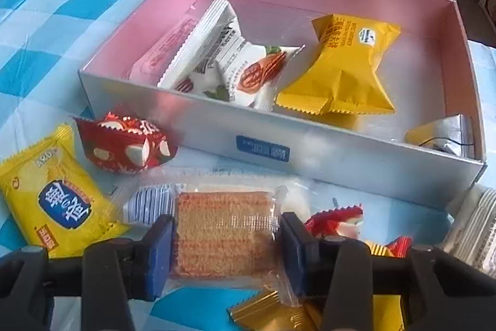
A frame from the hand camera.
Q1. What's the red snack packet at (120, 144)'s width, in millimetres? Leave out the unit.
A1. 32

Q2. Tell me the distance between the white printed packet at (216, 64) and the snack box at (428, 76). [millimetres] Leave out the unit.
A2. 184

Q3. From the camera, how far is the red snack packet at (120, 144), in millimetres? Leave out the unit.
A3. 203

